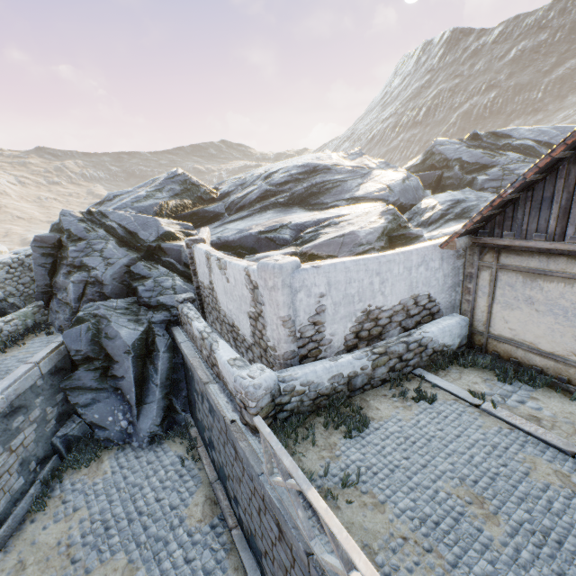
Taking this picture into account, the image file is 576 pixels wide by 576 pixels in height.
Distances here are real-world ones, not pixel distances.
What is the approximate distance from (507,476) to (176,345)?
33.6ft

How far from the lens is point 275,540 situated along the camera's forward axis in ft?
17.0

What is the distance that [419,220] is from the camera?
16609mm

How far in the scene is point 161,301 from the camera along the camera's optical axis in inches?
445

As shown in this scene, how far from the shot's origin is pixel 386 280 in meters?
6.66

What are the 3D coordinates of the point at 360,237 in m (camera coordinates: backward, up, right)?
(-10.02, 1.77, 2.52)

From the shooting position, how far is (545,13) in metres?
73.0

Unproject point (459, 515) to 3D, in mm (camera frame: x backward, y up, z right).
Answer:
(-4043, -3190, 2407)

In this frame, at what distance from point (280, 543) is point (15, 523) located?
7.94 m

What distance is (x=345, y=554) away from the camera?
3074 millimetres

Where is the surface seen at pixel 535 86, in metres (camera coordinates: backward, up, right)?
(-67.38, 47.06, 57.80)

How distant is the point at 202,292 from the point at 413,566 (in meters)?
9.15

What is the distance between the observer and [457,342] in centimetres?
743

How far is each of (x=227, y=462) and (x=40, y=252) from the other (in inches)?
487

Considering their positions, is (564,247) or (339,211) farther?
(339,211)

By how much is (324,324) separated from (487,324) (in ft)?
13.6

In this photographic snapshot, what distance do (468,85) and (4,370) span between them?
356 feet

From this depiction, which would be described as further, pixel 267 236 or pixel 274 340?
pixel 267 236

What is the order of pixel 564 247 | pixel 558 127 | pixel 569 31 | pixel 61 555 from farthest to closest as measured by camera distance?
pixel 569 31 → pixel 558 127 → pixel 61 555 → pixel 564 247

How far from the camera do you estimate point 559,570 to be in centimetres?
339

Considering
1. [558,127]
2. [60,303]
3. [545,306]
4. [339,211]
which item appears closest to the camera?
[545,306]

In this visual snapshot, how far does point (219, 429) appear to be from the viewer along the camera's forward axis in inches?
301

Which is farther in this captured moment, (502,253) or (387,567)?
(502,253)
